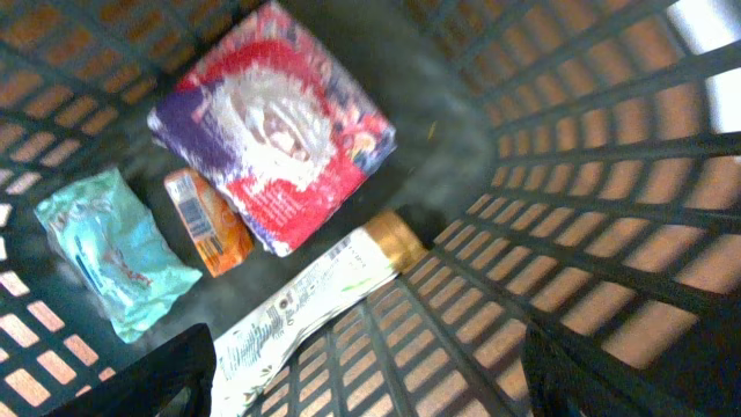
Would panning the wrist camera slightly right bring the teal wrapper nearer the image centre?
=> no
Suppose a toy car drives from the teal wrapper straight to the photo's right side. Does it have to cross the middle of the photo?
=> yes
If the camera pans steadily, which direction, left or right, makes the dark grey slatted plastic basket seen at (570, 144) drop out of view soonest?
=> left
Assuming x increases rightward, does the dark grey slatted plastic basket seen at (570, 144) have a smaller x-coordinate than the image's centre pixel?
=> no
